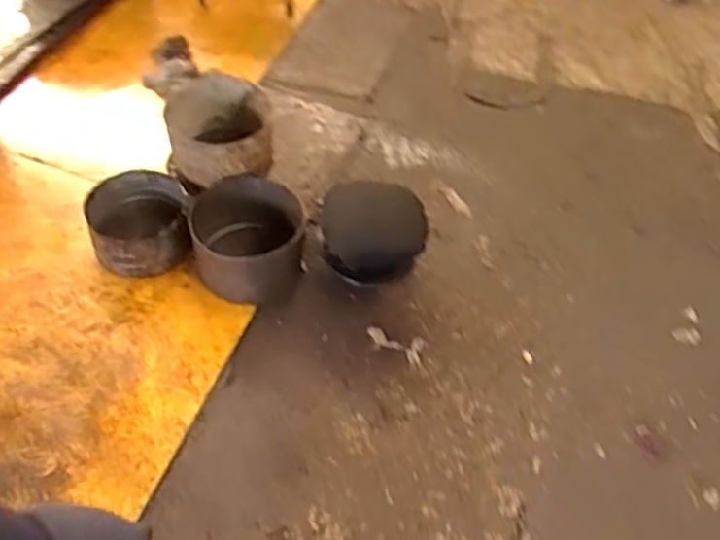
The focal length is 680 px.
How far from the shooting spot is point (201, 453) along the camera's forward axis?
1.45 meters

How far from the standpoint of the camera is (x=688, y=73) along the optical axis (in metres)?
2.30

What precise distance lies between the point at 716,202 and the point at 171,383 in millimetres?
1565

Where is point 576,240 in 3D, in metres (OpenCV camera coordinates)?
(0.570, -0.078, 1.799)

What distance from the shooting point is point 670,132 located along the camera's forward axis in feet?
6.86

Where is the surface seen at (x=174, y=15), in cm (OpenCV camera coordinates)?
(-63.3, -87.0, 233.4)

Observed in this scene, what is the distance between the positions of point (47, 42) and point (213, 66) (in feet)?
1.86

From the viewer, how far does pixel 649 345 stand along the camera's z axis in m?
1.67

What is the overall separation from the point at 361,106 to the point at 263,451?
1.12m

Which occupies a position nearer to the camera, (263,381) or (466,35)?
(263,381)

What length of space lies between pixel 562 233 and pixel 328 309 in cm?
65.4

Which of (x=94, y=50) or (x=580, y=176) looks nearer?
(x=580, y=176)

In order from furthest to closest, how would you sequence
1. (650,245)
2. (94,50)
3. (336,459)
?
(94,50), (650,245), (336,459)

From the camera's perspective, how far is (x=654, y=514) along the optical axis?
1.43 m

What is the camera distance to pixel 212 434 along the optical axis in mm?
1474

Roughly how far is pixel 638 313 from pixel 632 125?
28.20 inches

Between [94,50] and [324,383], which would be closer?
[324,383]

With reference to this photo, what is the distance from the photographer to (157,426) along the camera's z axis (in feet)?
4.85

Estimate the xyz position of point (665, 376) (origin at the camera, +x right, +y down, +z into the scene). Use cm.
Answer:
(72.7, 25.3, 162.8)

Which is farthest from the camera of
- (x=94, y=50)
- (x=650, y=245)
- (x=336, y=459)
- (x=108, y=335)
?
(x=94, y=50)

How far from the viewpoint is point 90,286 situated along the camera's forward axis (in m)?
1.69

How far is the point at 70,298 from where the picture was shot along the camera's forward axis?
1.66 metres

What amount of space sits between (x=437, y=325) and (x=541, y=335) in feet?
0.84
